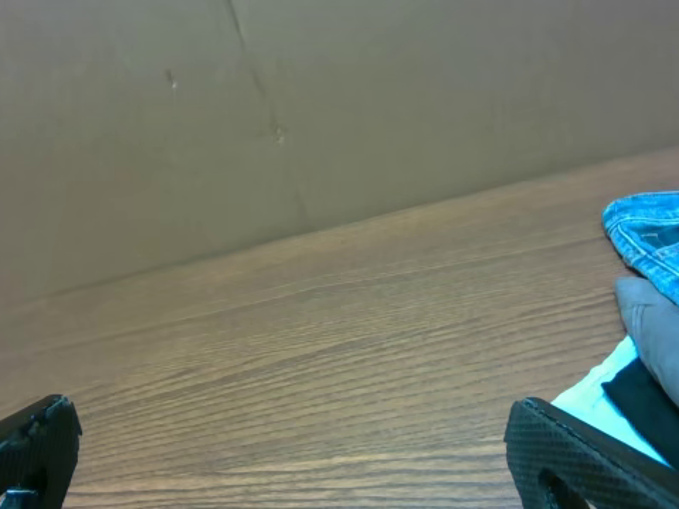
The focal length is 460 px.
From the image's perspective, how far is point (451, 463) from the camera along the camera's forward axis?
28.1 centimetres

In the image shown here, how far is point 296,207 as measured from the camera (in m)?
0.634

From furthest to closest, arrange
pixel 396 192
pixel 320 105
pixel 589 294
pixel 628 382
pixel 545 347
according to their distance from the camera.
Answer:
pixel 396 192 → pixel 320 105 → pixel 589 294 → pixel 545 347 → pixel 628 382

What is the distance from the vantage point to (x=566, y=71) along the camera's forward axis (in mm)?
555

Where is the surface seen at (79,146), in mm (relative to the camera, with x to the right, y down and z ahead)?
(-347, -145, 577)

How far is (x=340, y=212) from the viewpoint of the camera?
0.638m

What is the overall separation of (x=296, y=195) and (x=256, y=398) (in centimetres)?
32.1

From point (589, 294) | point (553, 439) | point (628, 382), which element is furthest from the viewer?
point (589, 294)

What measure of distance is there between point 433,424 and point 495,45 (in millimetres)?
434

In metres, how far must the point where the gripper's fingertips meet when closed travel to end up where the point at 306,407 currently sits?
0.269

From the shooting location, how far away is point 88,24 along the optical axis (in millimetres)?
504

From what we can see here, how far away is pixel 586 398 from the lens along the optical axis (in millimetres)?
293

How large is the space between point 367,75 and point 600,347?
1.250ft

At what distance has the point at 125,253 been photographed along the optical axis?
26.06 inches

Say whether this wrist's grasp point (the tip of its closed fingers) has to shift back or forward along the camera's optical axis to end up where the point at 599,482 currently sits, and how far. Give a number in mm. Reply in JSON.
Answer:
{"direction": "back", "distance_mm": 22}

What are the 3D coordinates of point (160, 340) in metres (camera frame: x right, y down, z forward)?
(-0.199, 0.095, 0.491)

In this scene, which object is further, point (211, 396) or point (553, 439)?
point (211, 396)

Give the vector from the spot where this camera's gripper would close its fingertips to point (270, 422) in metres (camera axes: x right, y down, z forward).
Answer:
(-0.043, 0.093, 0.250)

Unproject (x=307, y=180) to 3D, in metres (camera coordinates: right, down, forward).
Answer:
(-0.044, -0.100, 0.614)

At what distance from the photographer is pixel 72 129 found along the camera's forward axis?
56.5 cm

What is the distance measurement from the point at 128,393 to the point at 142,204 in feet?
0.981

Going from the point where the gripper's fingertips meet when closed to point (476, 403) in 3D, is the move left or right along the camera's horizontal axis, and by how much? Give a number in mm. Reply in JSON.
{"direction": "right", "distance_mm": 100}

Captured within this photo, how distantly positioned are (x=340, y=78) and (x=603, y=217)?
12.49 inches

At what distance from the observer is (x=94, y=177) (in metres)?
0.599

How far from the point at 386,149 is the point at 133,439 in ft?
1.427

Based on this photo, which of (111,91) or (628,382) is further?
(111,91)

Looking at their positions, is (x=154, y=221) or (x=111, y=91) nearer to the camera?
(x=111, y=91)
